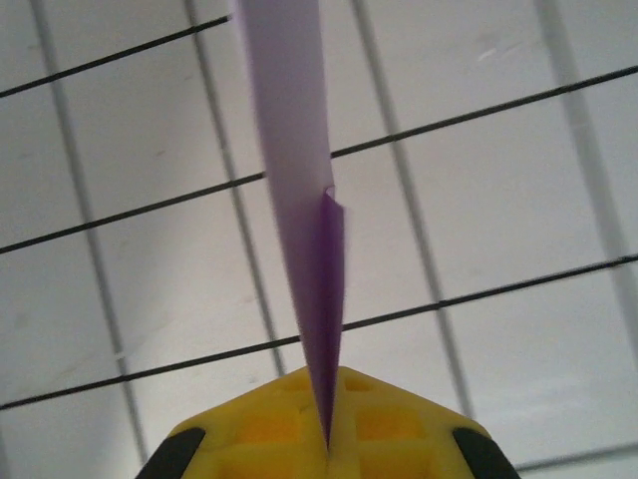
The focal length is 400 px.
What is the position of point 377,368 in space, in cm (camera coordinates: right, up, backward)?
(3.5, -7.4, -23.1)

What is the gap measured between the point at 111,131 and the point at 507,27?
24.8 centimetres

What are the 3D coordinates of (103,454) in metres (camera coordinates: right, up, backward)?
(-0.138, -0.137, -0.251)

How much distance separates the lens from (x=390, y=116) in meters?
0.230

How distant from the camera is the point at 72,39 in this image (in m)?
0.255

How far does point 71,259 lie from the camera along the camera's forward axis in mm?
254

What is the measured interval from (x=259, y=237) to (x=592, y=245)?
189mm

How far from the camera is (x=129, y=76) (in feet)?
0.820

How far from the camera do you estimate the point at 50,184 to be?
0.256 metres

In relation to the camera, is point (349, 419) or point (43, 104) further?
point (43, 104)

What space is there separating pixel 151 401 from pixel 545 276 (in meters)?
0.249

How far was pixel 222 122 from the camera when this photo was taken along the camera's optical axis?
9.54 inches

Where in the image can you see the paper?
(294, 150)

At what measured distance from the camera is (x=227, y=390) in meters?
0.242

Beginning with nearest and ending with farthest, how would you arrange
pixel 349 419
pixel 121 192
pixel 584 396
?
pixel 349 419 → pixel 584 396 → pixel 121 192

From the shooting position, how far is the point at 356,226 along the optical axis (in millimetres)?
233

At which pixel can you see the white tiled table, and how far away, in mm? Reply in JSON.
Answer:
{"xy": [498, 200], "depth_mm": 223}

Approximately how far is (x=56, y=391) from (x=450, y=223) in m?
0.272

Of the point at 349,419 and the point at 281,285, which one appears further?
the point at 281,285
